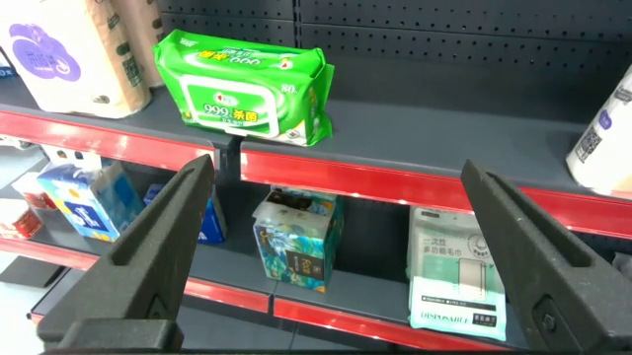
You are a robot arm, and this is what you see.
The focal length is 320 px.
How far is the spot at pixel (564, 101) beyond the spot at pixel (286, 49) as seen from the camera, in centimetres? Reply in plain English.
The range offset of the spot at pixel (564, 101) beyond the spot at pixel (286, 49) is 10.5 cm.
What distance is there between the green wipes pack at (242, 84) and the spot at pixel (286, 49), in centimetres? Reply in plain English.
A straight line from the green wipes pack at (242, 84) to the spot at pixel (286, 49) would be 6.8 cm long.
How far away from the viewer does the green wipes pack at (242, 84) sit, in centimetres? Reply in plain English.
The distance from the camera to the green wipes pack at (242, 84) is 34.7 cm.
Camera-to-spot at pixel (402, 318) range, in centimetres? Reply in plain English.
From where the picture was taken, the spot at pixel (402, 318) is about 64.4 cm away.
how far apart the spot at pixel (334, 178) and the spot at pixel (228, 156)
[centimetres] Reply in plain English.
The spot at pixel (228, 156) lies at a distance from the spot at pixel (334, 178) of about 13.8 cm.
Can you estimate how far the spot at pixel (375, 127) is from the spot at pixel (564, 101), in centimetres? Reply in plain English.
The distance from the spot at pixel (564, 101) to the spot at pixel (375, 127) is 29.1 cm.
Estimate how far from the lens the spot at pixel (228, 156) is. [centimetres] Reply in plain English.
Along the camera's viewing axis, the spot at pixel (228, 156) is 41.7 cm out.
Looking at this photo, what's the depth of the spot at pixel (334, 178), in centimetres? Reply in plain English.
The range from the camera to the spot at pixel (334, 178) is 38.7 cm.
